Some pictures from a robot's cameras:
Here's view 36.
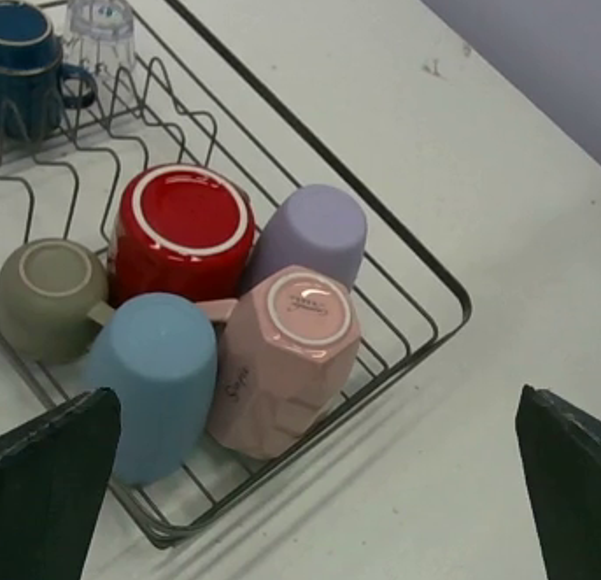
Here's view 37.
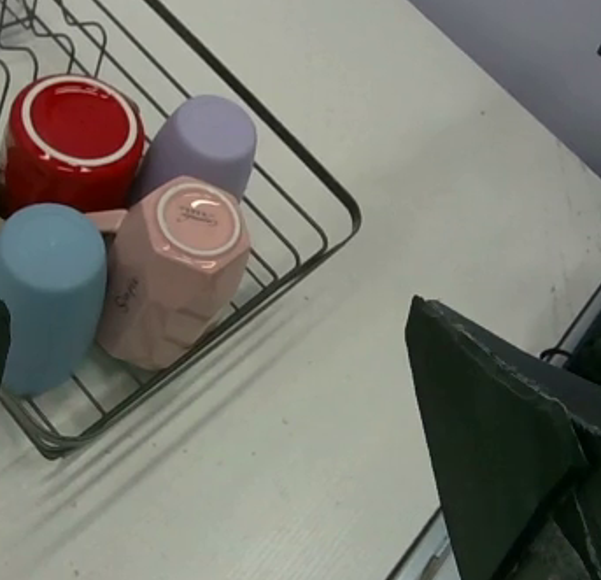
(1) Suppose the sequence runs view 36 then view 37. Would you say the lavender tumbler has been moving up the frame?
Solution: yes
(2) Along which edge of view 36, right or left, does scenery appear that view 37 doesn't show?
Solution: left
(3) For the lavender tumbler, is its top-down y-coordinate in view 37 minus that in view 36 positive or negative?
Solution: negative
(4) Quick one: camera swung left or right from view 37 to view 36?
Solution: left
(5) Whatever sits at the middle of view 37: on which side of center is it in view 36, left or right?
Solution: right
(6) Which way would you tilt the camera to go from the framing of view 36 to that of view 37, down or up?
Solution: down
